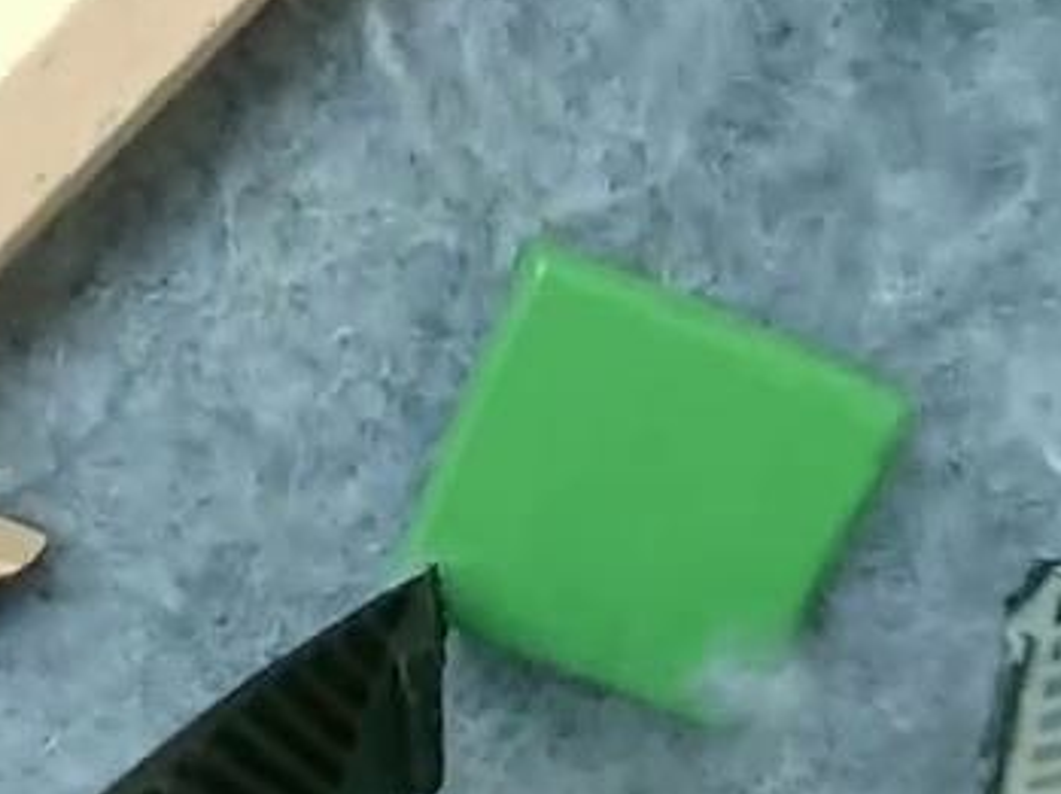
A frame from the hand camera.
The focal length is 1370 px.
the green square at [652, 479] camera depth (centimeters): 11.8
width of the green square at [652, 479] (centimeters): 3.4
